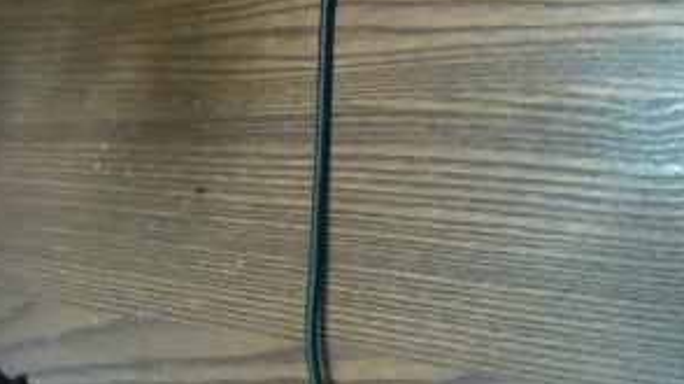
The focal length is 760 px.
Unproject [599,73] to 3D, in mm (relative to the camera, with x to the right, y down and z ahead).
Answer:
(79, -36, 226)

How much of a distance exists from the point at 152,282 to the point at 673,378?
0.226 meters

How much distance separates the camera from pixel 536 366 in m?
0.245

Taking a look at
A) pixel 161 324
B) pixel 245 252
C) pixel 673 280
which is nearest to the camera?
pixel 673 280

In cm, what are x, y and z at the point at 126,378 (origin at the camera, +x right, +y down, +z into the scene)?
(-10.0, 8.7, 36.5)

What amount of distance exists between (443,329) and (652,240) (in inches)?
3.12

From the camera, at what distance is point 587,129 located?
9.01 inches

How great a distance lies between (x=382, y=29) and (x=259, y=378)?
0.494 feet

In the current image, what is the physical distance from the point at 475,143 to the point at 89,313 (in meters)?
0.223

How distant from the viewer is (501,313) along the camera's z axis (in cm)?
25.1

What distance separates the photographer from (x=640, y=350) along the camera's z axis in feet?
0.738

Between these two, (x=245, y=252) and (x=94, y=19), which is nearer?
(x=245, y=252)

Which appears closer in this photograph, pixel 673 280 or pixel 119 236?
pixel 673 280

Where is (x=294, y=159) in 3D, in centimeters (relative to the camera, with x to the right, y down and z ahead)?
(-1.8, -1.3, 29.8)

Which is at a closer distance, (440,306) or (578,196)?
(578,196)

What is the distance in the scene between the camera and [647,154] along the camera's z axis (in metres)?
0.219

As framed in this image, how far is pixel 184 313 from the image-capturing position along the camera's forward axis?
13.38 inches

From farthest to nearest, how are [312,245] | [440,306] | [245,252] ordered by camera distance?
1. [245,252]
2. [312,245]
3. [440,306]

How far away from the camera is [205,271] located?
330mm

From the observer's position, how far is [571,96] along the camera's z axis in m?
0.232

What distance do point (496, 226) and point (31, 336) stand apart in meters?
0.273

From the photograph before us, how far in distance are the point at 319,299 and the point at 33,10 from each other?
0.223m

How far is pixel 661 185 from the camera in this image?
21.8cm
